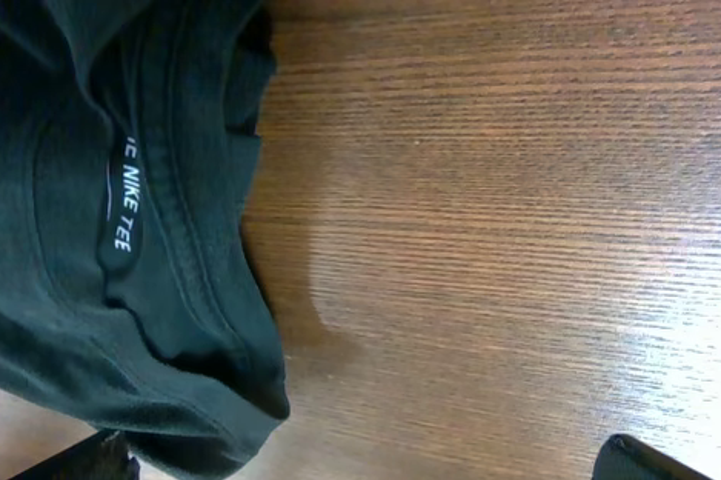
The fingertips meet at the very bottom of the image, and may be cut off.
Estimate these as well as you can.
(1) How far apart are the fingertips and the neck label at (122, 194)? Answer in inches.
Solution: 4.3
